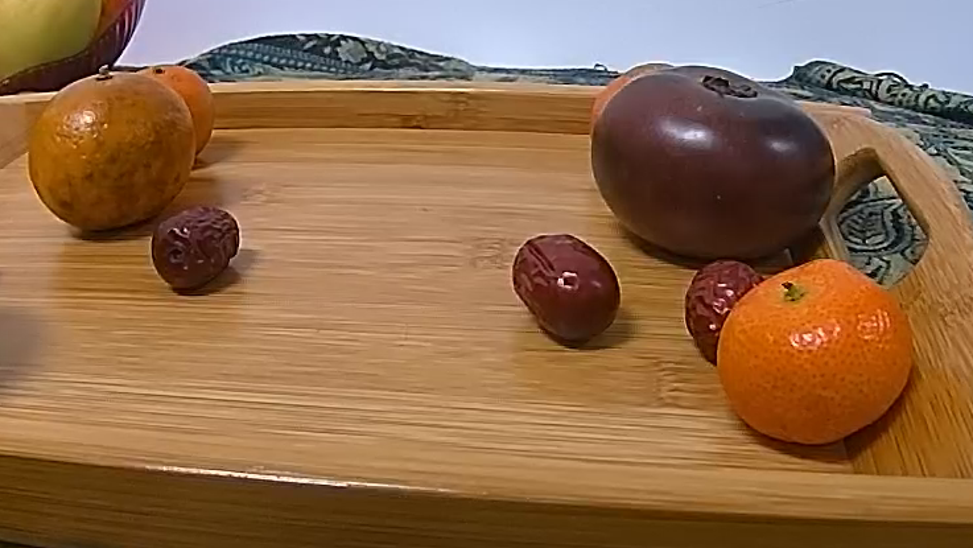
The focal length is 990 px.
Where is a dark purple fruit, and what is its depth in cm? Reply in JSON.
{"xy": [568, 288], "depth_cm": 20.9}
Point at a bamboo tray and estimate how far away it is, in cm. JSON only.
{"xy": [363, 408], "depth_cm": 19.3}
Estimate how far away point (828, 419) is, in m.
0.176
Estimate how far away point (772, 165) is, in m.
0.240
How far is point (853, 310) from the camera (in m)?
0.175
